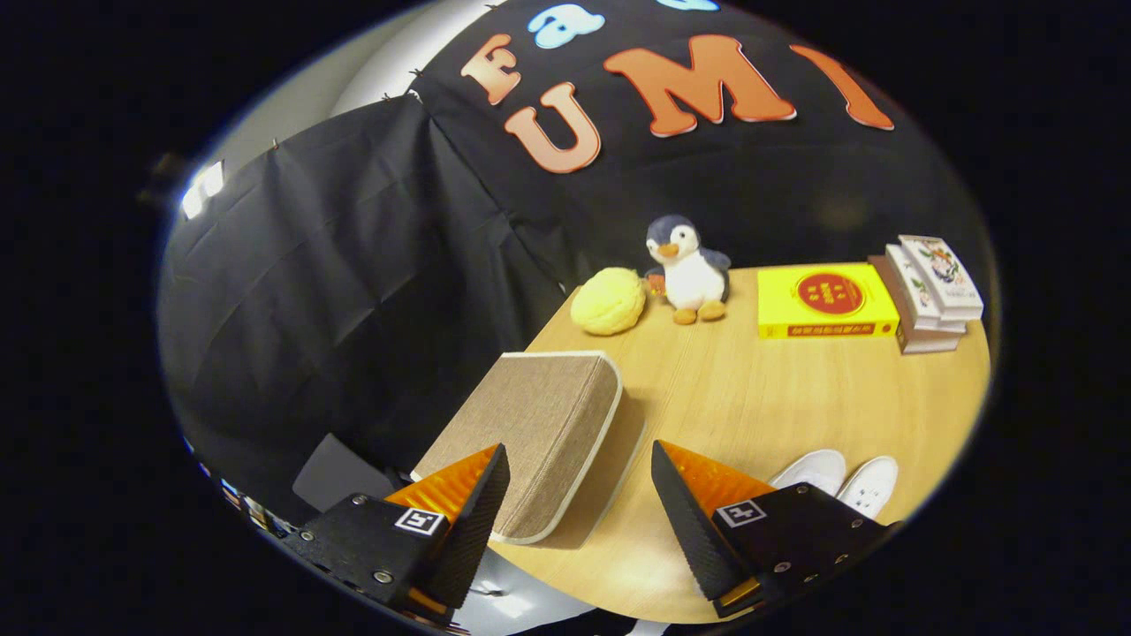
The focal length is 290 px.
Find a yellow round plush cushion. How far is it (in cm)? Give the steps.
Position in the image: (606, 307)
Edge pixels: (582, 287), (639, 315)
Size in the image = sqrt((639 - 582)**2 + (315 - 287)**2) = 64 px
Real size ~ 14.8 cm
Distance from the camera = focal length * real size / size in the image = 290 * 14.8 / 64 = 67.1 cm
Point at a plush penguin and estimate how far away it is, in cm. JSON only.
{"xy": [696, 279], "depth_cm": 54.6}
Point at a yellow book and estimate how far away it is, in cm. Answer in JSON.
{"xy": [823, 301], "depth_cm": 37.0}
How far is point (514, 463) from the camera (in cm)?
26.8
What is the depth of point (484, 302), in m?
1.240
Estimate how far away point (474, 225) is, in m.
1.112
